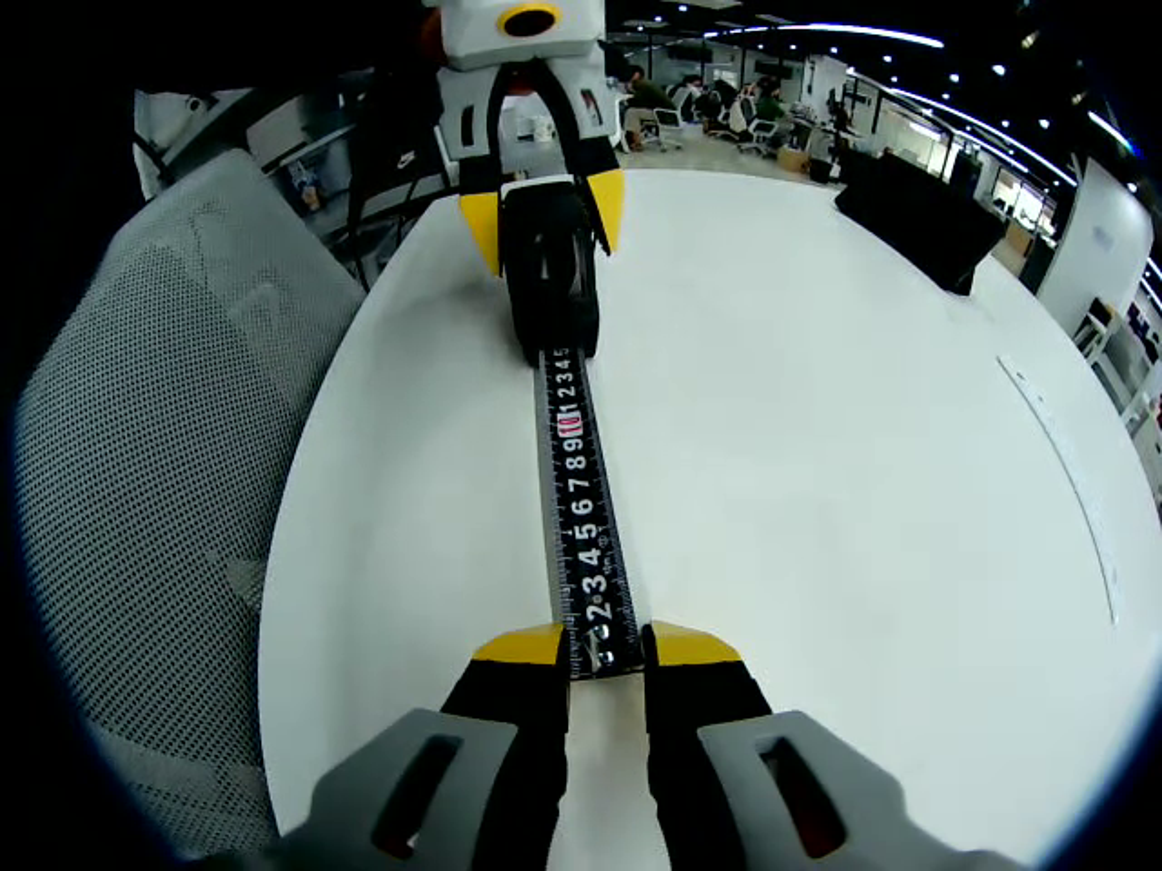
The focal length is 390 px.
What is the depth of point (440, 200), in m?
0.435
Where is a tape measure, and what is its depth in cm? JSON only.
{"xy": [600, 617], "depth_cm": 11.7}
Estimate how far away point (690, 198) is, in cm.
37.5
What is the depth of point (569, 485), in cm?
15.0
